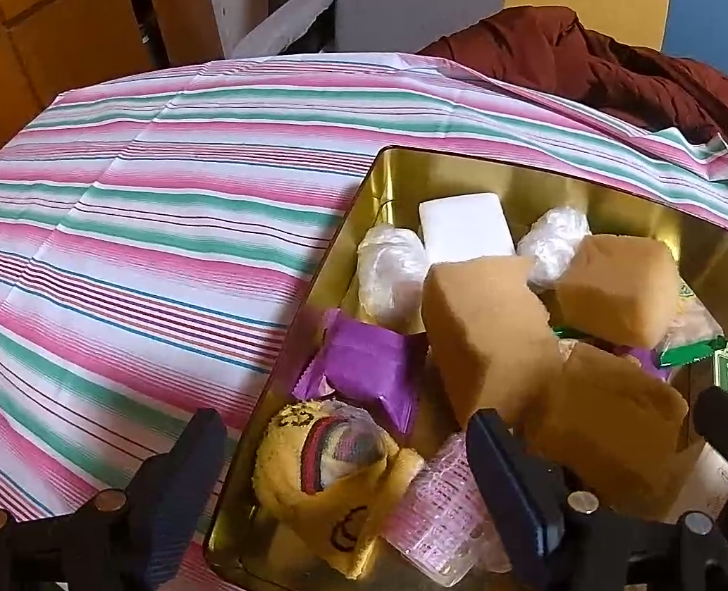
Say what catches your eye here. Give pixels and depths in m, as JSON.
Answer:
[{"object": "striped tablecloth", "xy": [87, 256], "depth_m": 0.310}, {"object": "yellow plush toy", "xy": [334, 475], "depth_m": 0.162}, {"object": "pink ribbed cup", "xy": [443, 517], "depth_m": 0.157}]

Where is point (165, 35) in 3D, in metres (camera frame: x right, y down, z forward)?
(-0.514, -0.687, 0.903)

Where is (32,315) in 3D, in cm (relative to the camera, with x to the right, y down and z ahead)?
(-26.5, 1.6, 27.3)

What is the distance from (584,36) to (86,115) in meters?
0.730

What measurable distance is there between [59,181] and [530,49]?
59.0 cm

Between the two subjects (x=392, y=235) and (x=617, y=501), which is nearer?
(x=617, y=501)

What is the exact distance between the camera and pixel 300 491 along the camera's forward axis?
0.162 metres

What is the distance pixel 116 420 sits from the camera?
0.226 m

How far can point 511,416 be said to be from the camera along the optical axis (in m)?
0.174

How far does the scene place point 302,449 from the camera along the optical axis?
165 millimetres

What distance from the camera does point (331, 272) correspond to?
0.233 meters

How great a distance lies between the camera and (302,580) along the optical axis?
0.574 ft

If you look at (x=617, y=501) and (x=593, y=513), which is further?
(x=617, y=501)

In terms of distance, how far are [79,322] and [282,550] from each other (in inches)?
8.57

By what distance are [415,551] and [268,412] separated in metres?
0.088

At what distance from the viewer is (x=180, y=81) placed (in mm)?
483

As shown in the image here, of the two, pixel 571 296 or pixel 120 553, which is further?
pixel 571 296

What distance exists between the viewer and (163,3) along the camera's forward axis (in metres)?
0.855
